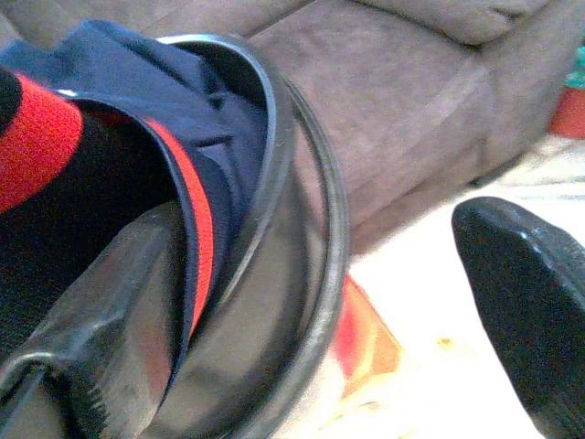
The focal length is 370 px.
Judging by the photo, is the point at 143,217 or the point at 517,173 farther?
the point at 517,173

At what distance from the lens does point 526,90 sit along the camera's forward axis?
27.38 inches

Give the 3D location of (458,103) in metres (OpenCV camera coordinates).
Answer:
(0.276, -0.187, 0.613)

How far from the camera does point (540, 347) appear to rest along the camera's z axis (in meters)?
0.07

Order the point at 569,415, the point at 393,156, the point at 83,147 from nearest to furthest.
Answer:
the point at 569,415 → the point at 83,147 → the point at 393,156

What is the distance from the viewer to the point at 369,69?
64.1 centimetres

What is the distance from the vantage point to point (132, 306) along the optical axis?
59 millimetres

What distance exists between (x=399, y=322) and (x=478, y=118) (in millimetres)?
446

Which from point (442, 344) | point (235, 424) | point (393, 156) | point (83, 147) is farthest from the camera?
point (442, 344)

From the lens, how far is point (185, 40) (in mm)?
238

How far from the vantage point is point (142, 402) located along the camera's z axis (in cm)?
6.5

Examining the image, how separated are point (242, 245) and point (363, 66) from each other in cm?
62.6

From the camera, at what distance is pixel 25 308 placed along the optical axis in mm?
78

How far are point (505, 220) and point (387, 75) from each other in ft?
1.99

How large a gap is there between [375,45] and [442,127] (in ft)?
0.65

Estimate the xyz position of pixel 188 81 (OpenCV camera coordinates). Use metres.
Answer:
(-0.059, -0.076, 0.209)

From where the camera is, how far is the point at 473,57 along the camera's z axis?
60.2 cm

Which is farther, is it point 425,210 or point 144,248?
point 425,210

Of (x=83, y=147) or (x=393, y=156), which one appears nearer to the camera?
(x=83, y=147)

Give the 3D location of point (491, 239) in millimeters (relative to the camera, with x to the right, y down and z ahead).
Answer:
(43, 5, 80)

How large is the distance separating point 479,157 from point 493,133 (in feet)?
0.20

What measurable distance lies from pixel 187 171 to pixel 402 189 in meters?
0.65

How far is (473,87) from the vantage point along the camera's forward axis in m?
0.61
